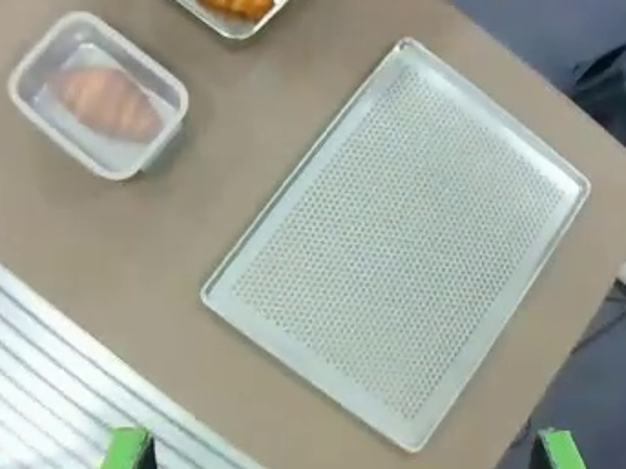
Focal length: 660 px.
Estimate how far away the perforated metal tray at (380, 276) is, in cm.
80.7
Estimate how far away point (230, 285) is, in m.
0.73
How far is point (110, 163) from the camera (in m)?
0.72
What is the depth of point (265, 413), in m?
0.72
